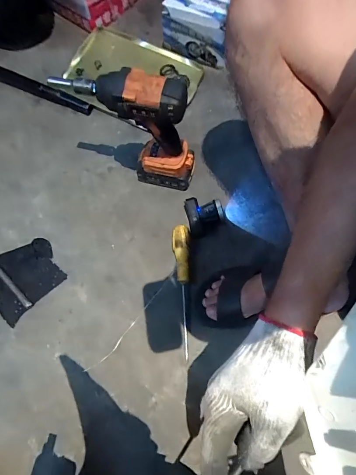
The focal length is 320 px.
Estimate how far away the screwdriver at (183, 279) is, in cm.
56.8
